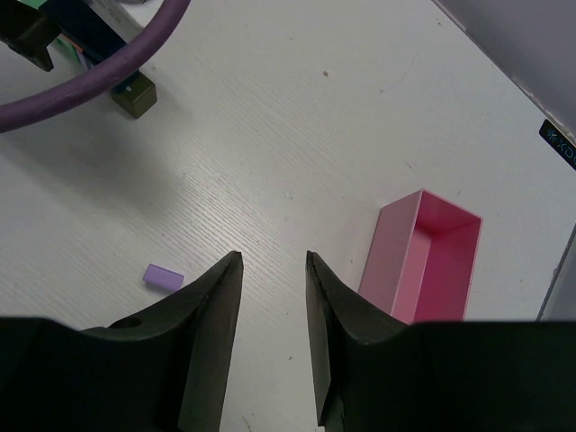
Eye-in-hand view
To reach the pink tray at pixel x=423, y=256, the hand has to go right.
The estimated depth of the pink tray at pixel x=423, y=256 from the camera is 15.5 in.
